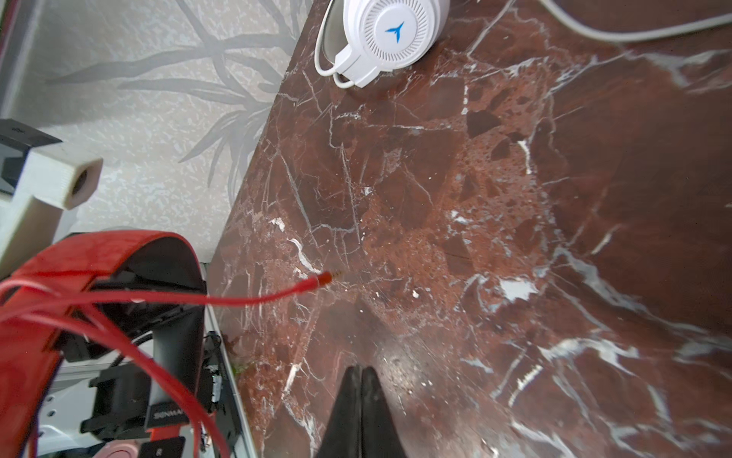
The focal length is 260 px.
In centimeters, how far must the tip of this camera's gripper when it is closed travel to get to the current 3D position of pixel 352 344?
17.9

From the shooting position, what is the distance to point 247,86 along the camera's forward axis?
0.563 meters

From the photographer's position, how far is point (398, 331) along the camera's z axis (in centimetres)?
23.1

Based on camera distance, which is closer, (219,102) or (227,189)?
(219,102)

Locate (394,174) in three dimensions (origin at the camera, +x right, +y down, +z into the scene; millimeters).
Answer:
(40, -55, 273)

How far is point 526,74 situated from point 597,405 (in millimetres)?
212

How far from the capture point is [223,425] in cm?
38.1

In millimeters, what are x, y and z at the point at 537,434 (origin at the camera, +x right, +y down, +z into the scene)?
(108, 114, 153)

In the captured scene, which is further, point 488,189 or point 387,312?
point 387,312

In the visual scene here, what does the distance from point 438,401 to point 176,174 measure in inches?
24.48

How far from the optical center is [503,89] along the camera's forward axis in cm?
21.2

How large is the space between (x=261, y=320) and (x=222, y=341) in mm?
139

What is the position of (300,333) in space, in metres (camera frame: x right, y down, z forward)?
(-0.070, 0.121, 0.324)

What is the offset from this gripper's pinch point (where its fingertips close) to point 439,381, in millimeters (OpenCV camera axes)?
(65, 58, 104)

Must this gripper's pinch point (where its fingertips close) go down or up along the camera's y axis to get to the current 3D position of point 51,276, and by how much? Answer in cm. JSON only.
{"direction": "up", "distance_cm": 3.5}

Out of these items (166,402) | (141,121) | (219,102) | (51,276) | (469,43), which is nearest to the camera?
(51,276)

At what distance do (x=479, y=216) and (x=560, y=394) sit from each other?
0.116 m

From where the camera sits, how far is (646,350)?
0.132 meters

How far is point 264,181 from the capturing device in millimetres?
497

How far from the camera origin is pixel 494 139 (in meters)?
0.209

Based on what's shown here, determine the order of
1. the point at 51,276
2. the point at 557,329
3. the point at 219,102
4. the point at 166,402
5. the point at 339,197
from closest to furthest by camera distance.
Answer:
the point at 51,276 < the point at 557,329 < the point at 166,402 < the point at 339,197 < the point at 219,102

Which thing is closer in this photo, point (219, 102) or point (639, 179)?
point (639, 179)

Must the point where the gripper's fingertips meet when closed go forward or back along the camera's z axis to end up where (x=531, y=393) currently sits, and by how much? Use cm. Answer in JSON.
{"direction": "forward", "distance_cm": 6.5}

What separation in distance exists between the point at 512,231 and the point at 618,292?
62mm

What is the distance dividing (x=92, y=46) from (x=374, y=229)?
54.9cm

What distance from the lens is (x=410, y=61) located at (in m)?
0.266

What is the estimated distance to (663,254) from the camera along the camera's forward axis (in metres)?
0.135
